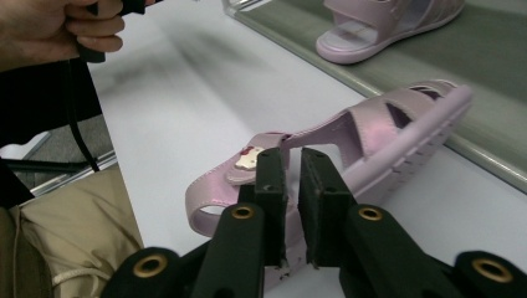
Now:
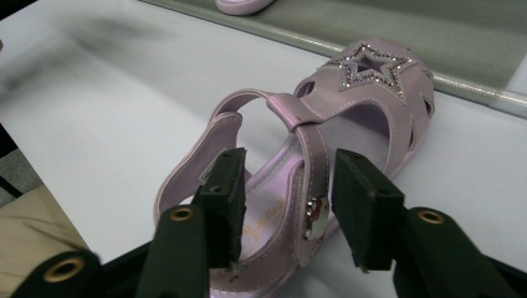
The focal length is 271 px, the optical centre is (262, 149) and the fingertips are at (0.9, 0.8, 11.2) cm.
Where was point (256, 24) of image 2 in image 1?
[349, 75]
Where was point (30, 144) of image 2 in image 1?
[120, 141]
